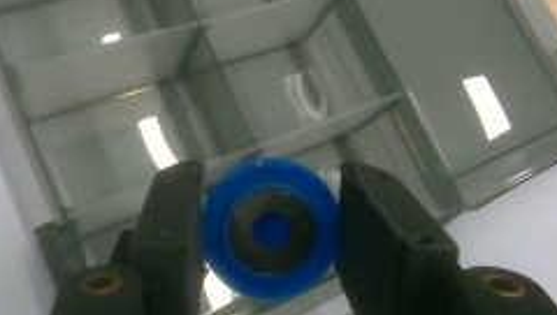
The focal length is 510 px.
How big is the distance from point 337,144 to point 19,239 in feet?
0.44

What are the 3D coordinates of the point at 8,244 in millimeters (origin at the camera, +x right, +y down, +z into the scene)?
(-95, 31, 167)

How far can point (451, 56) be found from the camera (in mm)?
265

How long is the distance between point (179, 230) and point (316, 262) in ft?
0.10

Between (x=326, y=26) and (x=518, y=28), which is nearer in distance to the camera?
(x=326, y=26)

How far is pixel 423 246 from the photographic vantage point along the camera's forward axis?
6.9 cm

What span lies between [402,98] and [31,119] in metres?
0.14

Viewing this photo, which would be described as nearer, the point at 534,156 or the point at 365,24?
the point at 365,24

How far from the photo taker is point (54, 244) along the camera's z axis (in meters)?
0.15

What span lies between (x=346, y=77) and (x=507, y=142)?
8.7 centimetres

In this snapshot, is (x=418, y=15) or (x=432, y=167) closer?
(x=432, y=167)

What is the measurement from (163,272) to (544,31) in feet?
0.94

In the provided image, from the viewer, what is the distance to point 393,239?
73mm

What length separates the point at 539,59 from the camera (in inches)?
11.11

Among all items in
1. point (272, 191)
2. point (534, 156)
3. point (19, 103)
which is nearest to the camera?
point (272, 191)

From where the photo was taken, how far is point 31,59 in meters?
0.19

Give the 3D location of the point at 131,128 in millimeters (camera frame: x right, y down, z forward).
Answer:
(-59, -12, 196)

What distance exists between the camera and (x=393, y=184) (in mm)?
87

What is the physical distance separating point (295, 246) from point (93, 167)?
4.87 inches

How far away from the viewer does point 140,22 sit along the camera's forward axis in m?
0.21

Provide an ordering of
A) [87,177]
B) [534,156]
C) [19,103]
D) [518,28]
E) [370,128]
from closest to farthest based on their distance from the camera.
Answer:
[19,103] → [87,177] → [370,128] → [534,156] → [518,28]

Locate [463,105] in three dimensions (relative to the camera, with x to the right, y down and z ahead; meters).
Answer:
(0.089, -0.025, 0.258)

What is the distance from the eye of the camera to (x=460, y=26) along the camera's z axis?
0.27 metres
